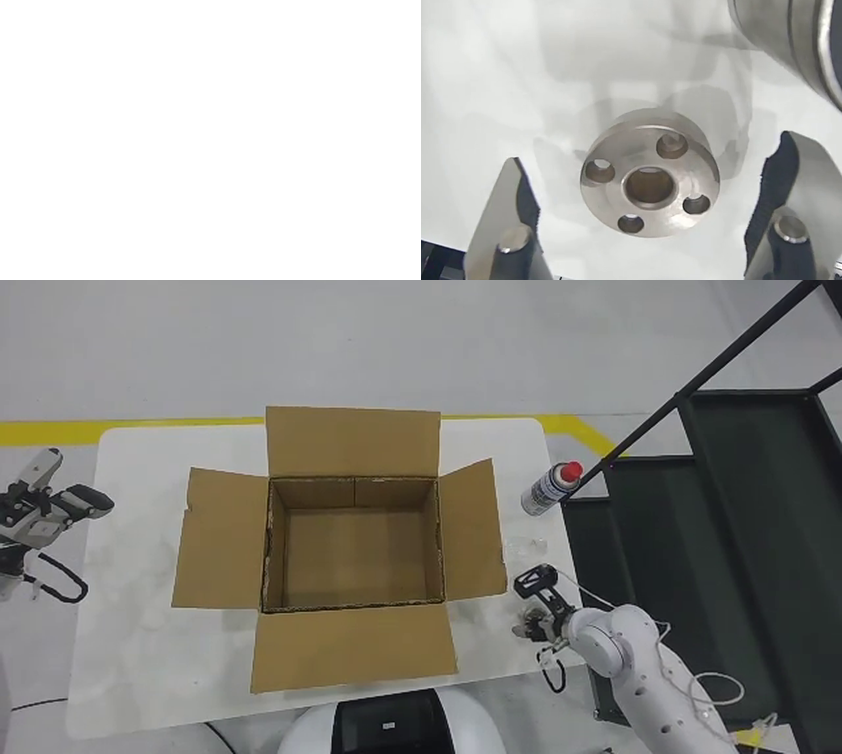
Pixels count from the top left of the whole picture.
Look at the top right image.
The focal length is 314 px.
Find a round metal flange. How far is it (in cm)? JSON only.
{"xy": [649, 183], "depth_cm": 12.2}
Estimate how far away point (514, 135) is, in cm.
13.9
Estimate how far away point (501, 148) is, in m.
0.142
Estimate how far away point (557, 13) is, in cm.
11.2
